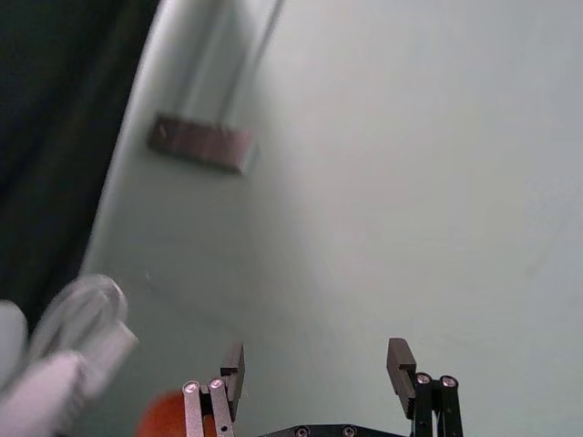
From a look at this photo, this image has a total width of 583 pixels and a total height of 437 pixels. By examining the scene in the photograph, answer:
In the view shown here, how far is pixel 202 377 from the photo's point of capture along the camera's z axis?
2.476 ft

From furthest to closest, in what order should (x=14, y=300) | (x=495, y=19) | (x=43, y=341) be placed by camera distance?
(x=14, y=300)
(x=495, y=19)
(x=43, y=341)

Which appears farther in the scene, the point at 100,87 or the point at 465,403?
the point at 100,87

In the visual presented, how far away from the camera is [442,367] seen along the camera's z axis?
0.639 meters

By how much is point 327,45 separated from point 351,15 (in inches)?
3.43

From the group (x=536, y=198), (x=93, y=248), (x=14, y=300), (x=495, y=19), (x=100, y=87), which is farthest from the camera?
(x=93, y=248)

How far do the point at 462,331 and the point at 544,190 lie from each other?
29.5cm

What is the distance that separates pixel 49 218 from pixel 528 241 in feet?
3.197

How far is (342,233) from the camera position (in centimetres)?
73.1

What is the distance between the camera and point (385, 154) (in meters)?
0.735

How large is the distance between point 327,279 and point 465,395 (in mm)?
316

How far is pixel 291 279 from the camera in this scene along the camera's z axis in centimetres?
74.3

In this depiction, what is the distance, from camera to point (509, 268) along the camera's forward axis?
63.6 cm

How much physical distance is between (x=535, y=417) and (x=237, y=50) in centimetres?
96.5

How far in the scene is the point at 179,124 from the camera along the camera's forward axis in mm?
839

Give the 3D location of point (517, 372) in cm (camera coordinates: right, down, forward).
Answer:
(38.6, 26.1, 60.4)

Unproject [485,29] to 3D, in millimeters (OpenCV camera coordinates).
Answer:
(396, -387, 724)

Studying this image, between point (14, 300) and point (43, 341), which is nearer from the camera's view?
point (43, 341)

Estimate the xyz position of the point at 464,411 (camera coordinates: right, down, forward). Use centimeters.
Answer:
(29.8, 33.1, 61.2)

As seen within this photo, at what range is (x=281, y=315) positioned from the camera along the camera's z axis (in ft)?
2.413

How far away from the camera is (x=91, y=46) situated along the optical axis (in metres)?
0.801

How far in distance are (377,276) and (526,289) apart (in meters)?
0.256

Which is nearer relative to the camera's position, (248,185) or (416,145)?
(416,145)
